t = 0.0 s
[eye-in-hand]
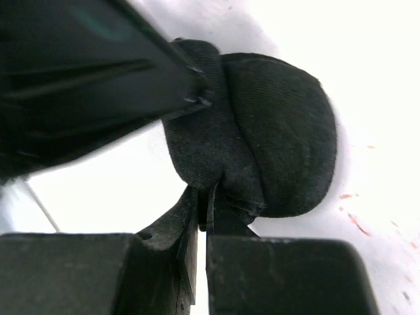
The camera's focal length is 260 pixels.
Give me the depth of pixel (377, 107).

The depth is 11.9 cm.

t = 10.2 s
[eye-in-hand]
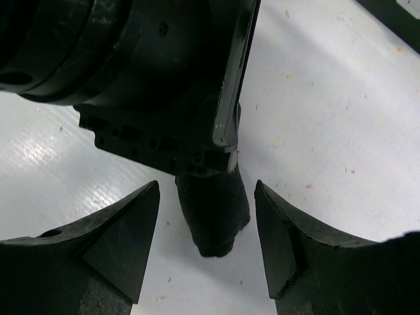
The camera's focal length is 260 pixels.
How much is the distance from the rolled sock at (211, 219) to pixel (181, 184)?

Estimated: 3.0 cm.

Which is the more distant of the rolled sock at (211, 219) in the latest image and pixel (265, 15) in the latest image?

I think pixel (265, 15) in the latest image.

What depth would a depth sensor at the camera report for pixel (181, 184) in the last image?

That's 16.5 cm.

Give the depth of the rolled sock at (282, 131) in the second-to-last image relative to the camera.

Estimated at 12.7 cm.

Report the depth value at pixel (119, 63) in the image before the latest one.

Approximately 9.0 cm.

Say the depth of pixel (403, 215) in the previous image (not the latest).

Roughly 12.1 cm.

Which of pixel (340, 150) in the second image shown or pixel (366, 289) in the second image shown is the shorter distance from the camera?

Pixel (366, 289) in the second image shown is closer.

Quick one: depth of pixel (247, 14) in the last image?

Pixel (247, 14) in the last image sits about 9.0 cm away.

